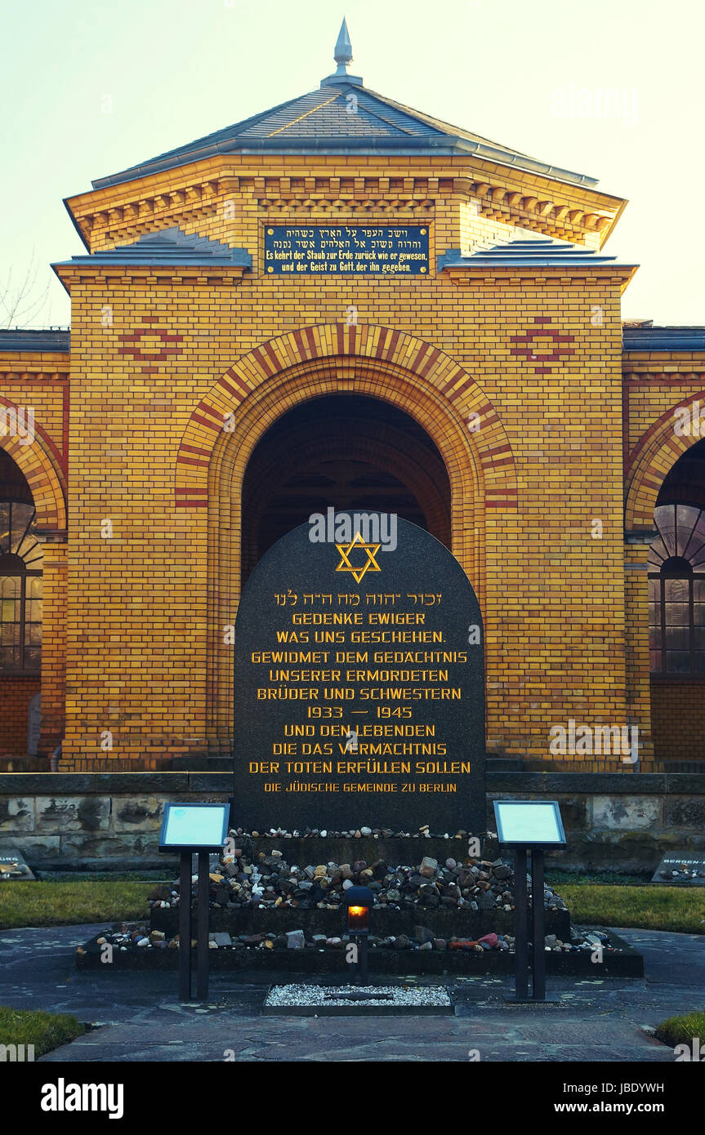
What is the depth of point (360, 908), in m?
6.539
